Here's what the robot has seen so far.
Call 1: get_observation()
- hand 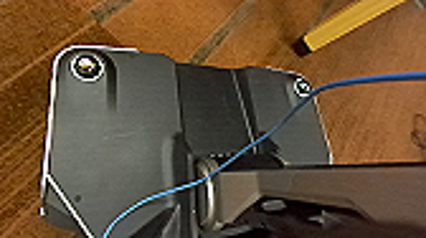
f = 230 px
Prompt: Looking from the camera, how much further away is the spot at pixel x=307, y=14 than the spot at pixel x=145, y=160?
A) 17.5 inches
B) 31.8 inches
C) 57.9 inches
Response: B

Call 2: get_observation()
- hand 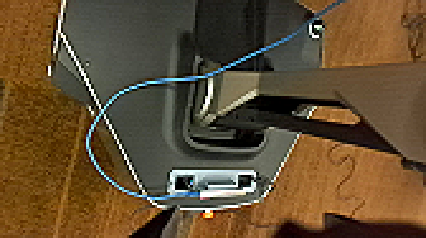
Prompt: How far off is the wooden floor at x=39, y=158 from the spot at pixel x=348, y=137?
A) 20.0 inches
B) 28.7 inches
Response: B

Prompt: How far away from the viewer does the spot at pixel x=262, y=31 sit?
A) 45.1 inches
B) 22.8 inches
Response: B

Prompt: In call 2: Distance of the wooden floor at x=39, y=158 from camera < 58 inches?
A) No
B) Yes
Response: B

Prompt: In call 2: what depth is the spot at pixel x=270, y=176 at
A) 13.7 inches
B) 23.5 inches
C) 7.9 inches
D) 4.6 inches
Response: B

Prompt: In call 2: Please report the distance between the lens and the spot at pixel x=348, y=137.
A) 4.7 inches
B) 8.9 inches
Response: B

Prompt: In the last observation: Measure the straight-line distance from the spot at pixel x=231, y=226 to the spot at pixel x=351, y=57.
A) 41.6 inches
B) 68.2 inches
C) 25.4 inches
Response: A

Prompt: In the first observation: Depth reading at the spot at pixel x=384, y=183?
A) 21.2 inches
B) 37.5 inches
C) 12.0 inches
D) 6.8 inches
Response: D

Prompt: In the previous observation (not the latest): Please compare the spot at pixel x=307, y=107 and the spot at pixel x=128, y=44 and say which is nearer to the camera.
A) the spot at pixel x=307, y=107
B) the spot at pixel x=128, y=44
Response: A

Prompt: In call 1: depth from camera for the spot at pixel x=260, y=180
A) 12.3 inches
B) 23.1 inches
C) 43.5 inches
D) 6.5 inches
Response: A

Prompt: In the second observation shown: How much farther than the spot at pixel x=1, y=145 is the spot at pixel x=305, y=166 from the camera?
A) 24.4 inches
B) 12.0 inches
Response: A

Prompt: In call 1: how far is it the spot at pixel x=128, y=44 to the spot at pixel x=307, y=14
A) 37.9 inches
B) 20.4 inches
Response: A

